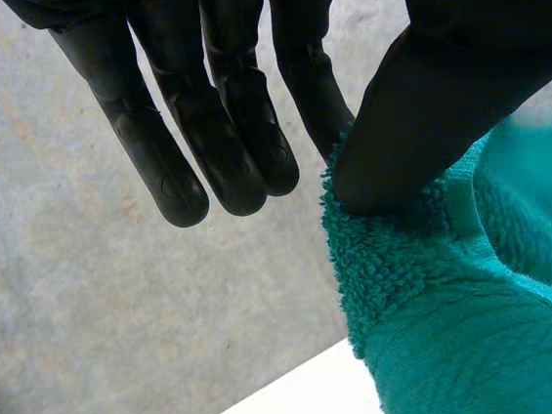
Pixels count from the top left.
Input: Distance, pixel <282, 125> to pixel <84, 370>? I need it in inches. Digits only.
Output: 22
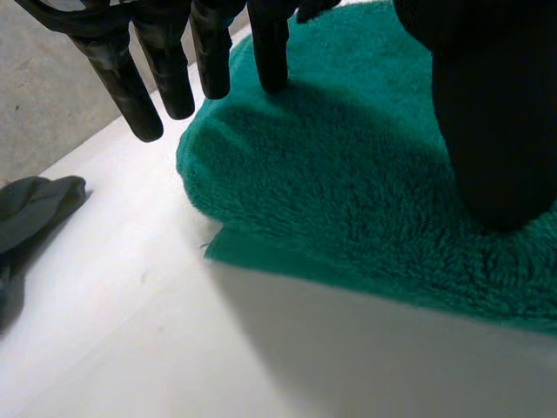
Input: Distance, pixel <117, 299> to pixel <13, 94>? I need it in inches. Digits only.
Output: 21
